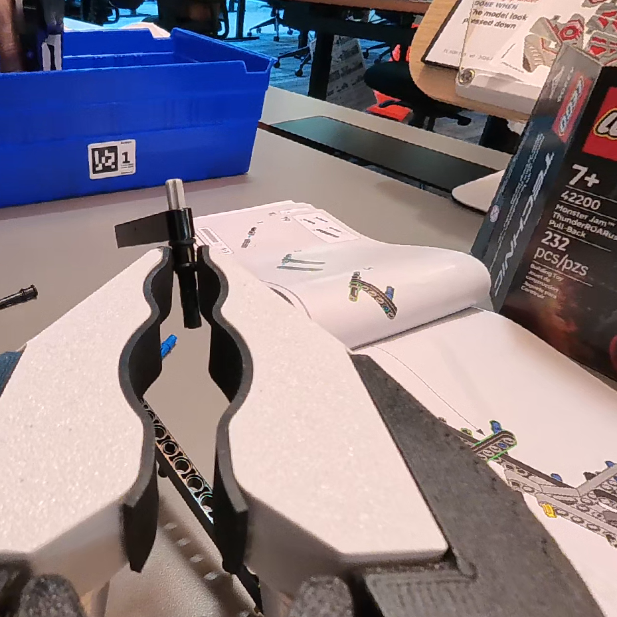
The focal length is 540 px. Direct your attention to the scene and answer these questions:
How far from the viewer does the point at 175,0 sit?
3326 millimetres

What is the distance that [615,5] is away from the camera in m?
0.393

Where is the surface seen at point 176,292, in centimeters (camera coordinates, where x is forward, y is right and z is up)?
(30.8, -8.4, 1.0)

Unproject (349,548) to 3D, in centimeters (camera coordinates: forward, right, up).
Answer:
(6.8, 0.3, -2.9)

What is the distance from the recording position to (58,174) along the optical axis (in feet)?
1.287

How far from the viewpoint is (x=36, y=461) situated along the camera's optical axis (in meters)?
0.067

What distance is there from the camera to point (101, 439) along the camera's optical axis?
7.3cm

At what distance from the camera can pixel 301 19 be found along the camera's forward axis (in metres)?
2.223

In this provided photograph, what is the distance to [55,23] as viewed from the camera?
426 millimetres

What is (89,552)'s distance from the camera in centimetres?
6.4

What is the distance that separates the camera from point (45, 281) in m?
0.305
